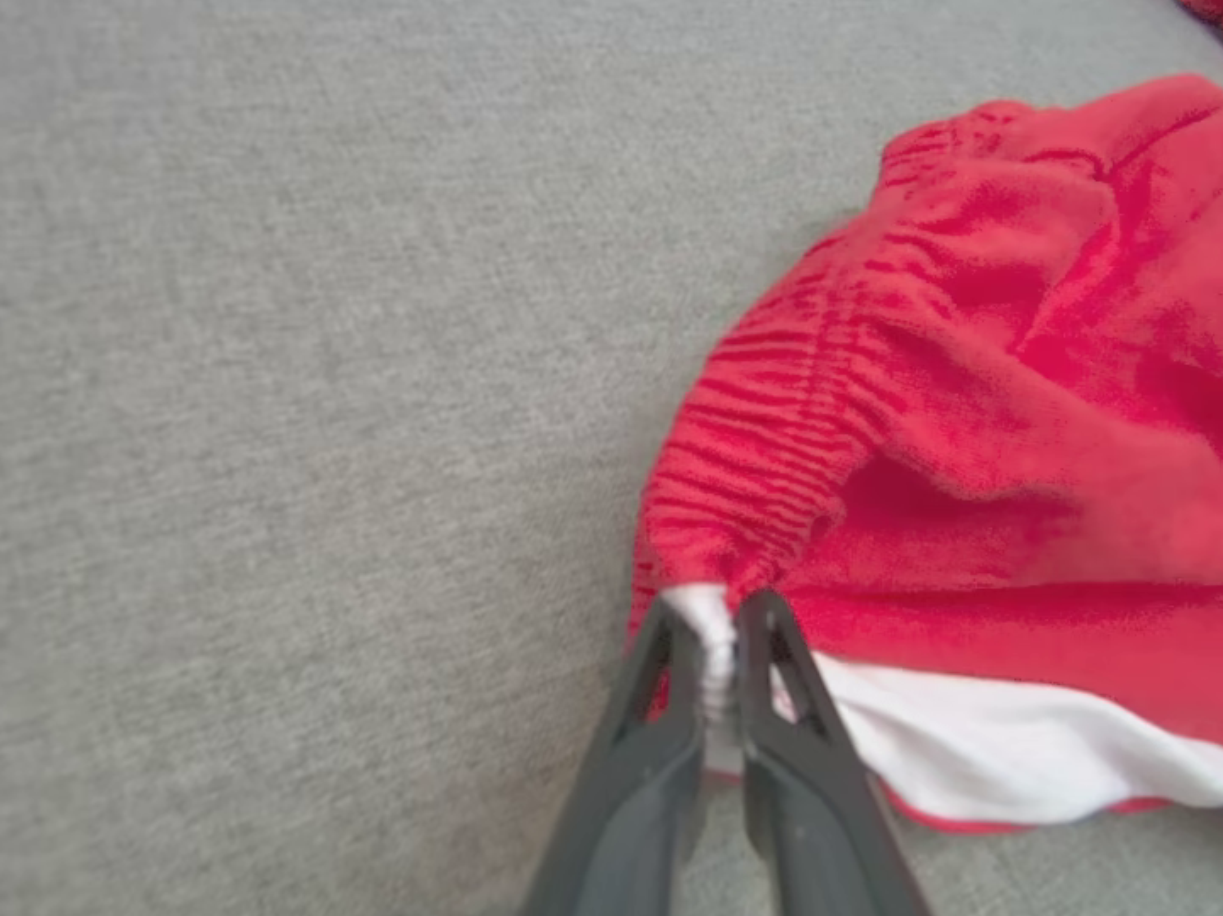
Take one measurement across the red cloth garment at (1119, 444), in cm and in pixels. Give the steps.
Real size ~ 14.3 cm
Endpoints: (1109, 97), (1130, 797)
Size in pixels = sqrt((1130 - 1109)**2 + (797 - 97)**2) = 700 px
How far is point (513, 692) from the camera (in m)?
0.127
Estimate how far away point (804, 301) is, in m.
0.139
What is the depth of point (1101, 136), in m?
0.170
